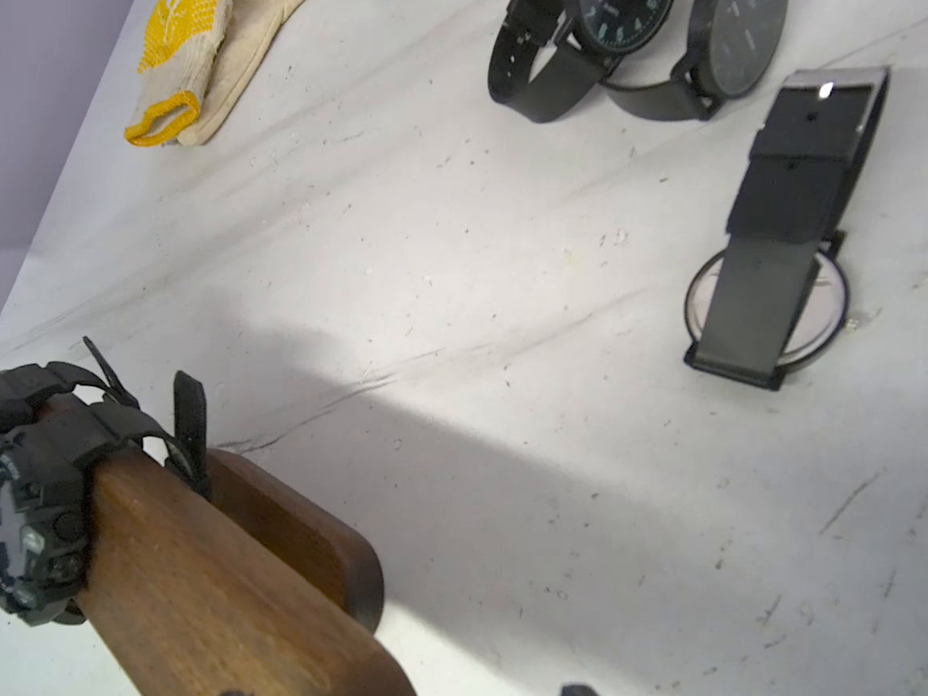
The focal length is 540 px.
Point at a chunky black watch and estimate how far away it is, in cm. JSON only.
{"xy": [591, 3], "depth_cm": 17.5}
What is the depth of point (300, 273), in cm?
28.3
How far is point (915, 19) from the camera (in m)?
0.162
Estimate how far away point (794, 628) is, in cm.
14.0
